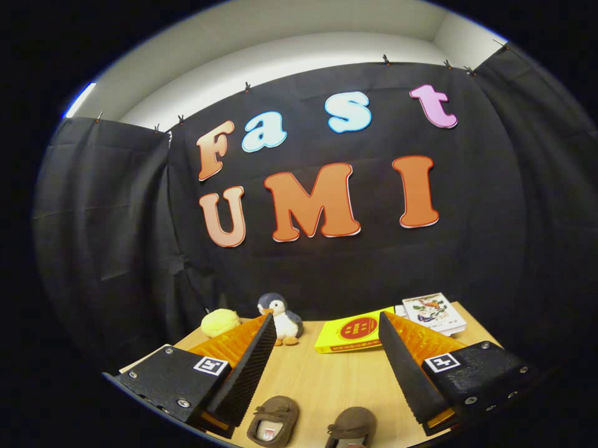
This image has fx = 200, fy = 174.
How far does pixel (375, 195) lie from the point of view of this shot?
27.6 inches
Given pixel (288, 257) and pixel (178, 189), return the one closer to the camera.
Pixel (288, 257)
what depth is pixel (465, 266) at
23.4 inches
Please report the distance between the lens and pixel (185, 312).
39.6 inches
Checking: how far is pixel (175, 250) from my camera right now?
41.8 inches
